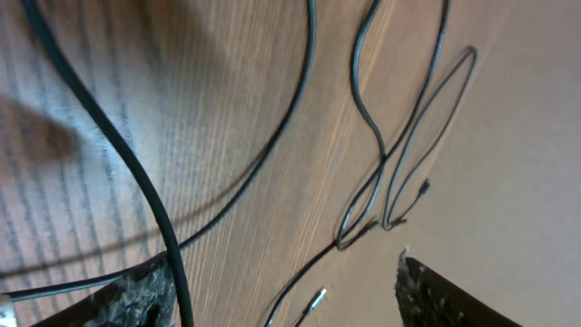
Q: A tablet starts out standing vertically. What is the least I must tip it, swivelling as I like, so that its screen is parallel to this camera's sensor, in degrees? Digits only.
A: 33
